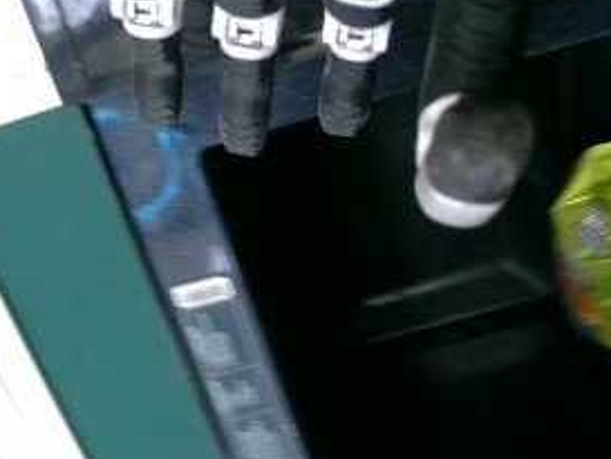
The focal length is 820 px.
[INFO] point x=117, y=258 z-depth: 64.0 cm
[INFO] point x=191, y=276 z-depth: 29.6 cm
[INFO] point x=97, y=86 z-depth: 24.7 cm
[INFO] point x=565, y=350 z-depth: 51.2 cm
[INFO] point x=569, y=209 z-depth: 34.2 cm
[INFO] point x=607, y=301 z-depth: 35.4 cm
